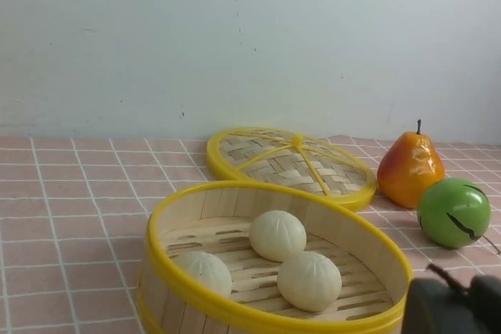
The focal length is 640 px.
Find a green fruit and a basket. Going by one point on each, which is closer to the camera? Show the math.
Green fruit: at (455, 208), depth ≈ 68.6 cm
Basket: at (266, 155), depth ≈ 83.5 cm
Depths: 68.6 < 83.5
Answer: green fruit
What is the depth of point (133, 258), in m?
0.599
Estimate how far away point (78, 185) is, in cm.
71.5
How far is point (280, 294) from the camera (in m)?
0.537
